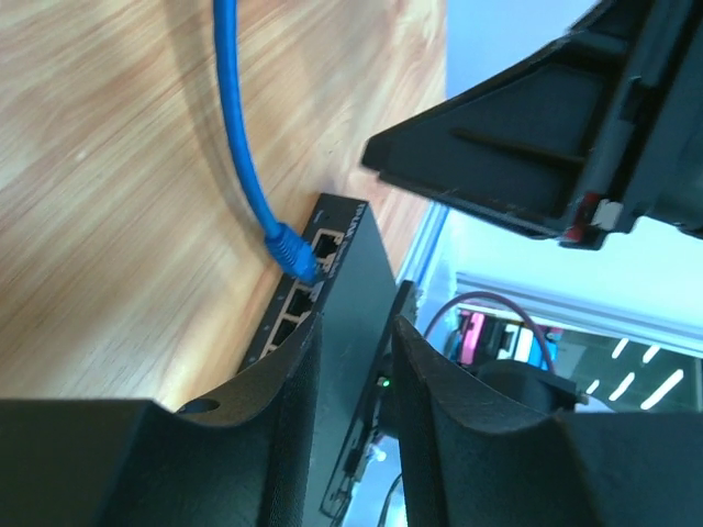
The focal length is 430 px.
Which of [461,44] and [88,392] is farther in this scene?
[461,44]

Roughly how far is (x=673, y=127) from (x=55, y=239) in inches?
7.07

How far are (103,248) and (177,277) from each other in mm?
29

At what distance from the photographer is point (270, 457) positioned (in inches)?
2.53

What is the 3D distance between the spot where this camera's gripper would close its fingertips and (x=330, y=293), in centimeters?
4.1

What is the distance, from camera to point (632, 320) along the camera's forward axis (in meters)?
0.638

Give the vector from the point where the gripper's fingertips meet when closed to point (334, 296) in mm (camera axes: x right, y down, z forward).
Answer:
(-10, -7, 44)

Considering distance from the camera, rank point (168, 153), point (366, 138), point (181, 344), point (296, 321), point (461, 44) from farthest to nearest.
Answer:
point (461, 44) > point (366, 138) > point (296, 321) > point (181, 344) > point (168, 153)

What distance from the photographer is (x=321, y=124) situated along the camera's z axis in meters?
0.196

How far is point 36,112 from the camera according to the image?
0.286 ft

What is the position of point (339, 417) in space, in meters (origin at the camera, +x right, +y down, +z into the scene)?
(-0.011, 0.088, 0.249)

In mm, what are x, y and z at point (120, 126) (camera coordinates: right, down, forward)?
(-59, -35, 105)

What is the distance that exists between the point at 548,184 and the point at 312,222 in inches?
4.14

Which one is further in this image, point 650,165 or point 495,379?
point 495,379

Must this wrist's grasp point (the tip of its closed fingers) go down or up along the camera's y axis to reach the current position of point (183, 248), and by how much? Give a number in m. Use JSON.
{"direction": "up", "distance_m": 0.026}

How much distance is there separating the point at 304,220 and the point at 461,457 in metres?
0.164

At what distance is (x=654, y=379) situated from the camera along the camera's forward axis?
133.29 inches

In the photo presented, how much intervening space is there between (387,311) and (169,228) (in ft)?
0.578

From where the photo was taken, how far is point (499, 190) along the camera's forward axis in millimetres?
155

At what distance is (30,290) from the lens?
9.4cm

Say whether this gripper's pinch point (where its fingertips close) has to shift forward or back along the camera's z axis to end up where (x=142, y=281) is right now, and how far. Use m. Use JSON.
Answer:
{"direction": "back", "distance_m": 0.027}

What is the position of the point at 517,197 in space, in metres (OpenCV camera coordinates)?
(0.057, -0.025, 0.153)

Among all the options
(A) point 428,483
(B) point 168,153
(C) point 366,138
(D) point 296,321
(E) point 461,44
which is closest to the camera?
(A) point 428,483

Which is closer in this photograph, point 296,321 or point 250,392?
point 250,392

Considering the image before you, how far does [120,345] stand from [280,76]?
0.358ft

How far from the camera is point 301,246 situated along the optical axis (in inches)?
6.84

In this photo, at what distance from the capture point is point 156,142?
11.6 cm
